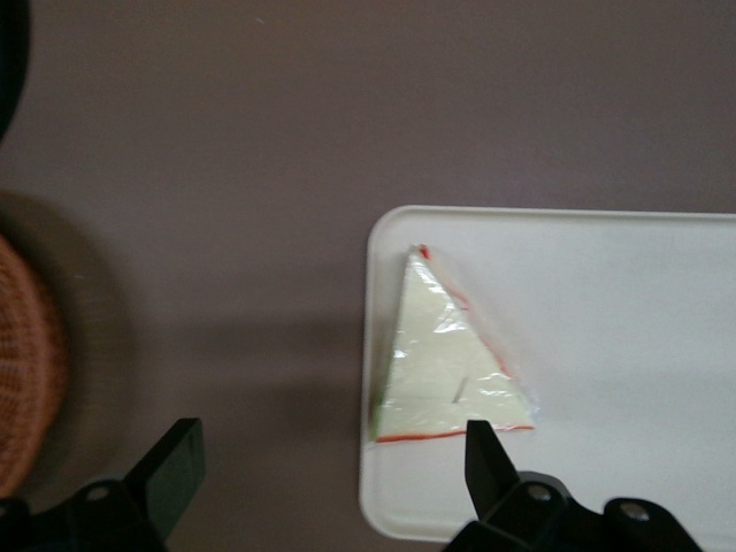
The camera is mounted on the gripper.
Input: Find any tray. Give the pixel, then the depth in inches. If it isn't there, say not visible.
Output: x=621, y=344, 13.4 inches
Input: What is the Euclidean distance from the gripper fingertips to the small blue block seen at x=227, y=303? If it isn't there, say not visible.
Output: not visible
